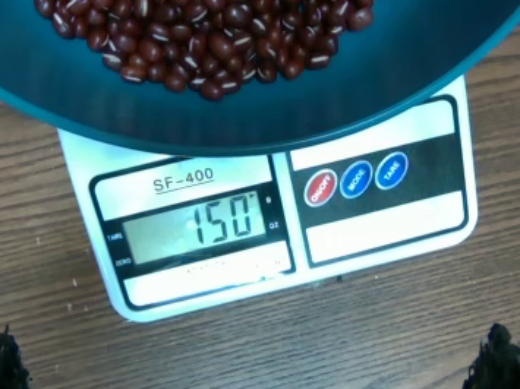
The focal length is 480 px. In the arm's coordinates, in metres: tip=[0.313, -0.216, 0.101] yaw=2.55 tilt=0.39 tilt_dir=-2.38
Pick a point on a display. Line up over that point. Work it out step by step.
Display: pixel (216, 223)
Going straight down, the gripper lands at: (235, 262)
Gap right in the image: about -0.008 m
Gap up in the image: about 0.015 m
Image right, in the arm's axes = (cos(yaw), sin(yaw)) = (cos(2.55), sin(2.55)) = (-0.830, 0.558)
Image up, in the arm's axes = (-sin(yaw), cos(yaw)) = (-0.558, -0.830)
Move = gap right * image right + gap up * image up = -0.008 * (-0.830, 0.558) + 0.015 * (-0.558, -0.830) = (-0.002, -0.017) m
New position = tip + move = (0.313, -0.216) + (-0.002, -0.017) = (0.311, -0.233) m
Length of the move = sqrt((-0.002)^2 + (-0.017)^2) = 0.017 m
Already lined up (within 0.02 m)? 0.017 < 0.02, so yes
